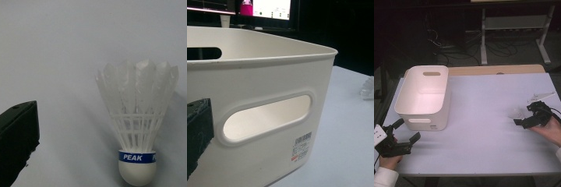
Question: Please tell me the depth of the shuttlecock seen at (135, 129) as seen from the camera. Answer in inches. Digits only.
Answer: 4.3

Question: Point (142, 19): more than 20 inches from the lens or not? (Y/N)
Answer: N

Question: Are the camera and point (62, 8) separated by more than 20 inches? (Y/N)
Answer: N

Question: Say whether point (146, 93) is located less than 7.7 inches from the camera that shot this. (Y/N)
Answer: Y

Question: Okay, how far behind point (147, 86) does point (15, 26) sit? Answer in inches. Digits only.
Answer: 4.6

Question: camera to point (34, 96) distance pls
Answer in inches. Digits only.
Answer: 6.5

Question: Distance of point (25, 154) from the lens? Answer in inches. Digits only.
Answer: 3.1

